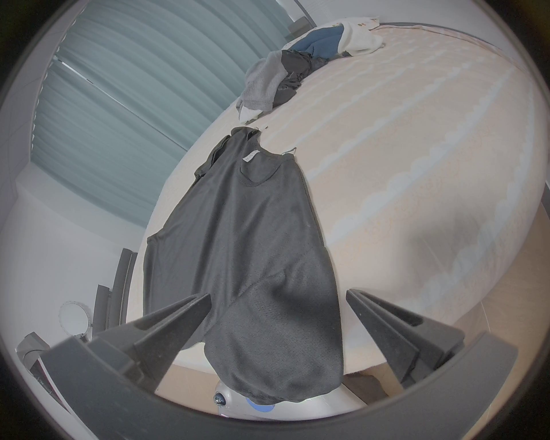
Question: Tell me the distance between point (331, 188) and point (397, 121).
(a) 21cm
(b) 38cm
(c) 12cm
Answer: (c)

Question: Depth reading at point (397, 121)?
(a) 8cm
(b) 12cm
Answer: (b)

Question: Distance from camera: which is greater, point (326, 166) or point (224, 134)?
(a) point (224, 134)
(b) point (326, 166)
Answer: (a)

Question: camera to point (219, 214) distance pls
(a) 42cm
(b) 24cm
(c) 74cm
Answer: (b)

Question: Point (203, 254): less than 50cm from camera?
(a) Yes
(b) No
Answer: (a)

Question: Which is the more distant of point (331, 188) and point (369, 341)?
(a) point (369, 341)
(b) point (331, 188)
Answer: (b)

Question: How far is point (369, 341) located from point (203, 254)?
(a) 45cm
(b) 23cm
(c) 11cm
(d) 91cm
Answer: (b)

